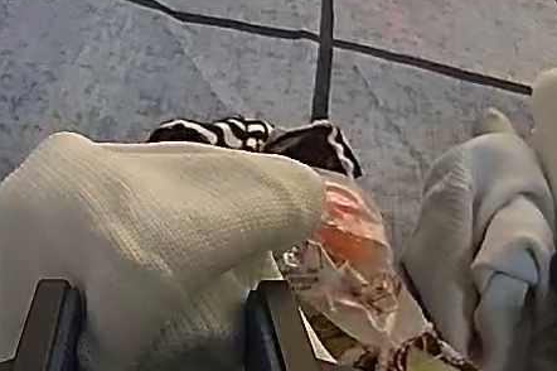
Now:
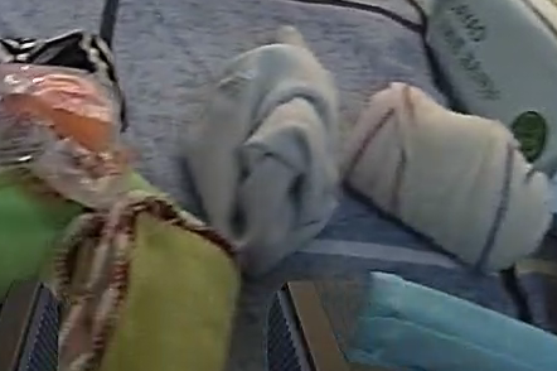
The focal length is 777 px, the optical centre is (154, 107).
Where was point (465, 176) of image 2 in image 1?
out of view
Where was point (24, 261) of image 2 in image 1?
out of view
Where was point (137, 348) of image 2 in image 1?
out of view
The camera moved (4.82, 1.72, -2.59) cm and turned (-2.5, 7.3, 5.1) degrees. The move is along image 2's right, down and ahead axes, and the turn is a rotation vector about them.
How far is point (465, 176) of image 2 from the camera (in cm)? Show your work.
In image 1: out of view, so can't triangulate
Depth ≈ 25.4 cm
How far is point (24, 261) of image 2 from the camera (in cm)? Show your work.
In image 1: out of view, so can't triangulate
Depth ≈ 22.0 cm
